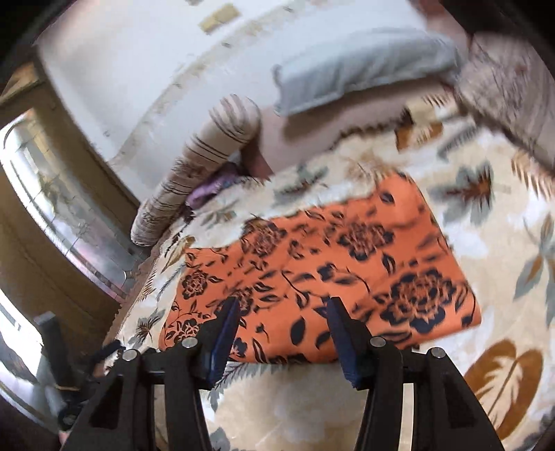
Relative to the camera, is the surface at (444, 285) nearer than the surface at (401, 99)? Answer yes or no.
Yes.
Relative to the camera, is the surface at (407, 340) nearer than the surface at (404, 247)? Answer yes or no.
Yes.
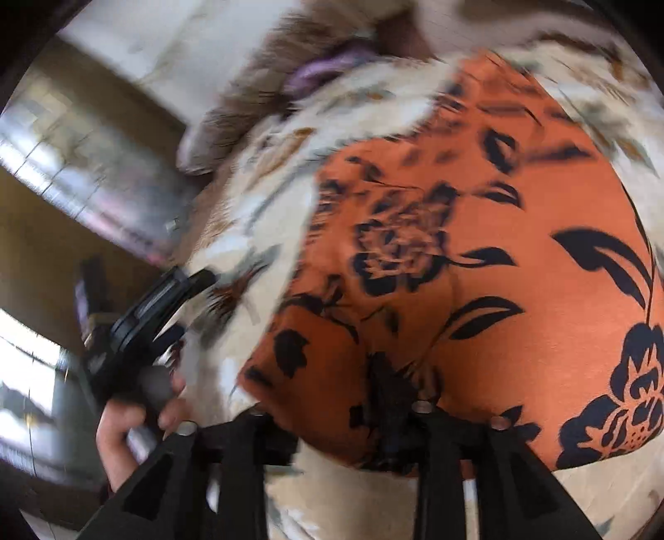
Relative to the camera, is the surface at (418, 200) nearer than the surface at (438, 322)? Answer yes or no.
No.
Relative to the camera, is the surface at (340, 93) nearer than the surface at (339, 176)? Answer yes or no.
No.
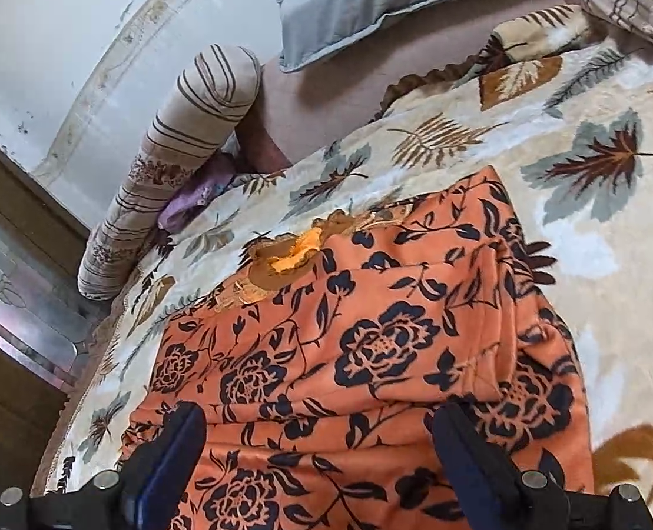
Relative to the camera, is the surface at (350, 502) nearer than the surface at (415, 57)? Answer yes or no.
Yes.
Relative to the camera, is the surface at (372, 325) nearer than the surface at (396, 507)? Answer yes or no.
No.
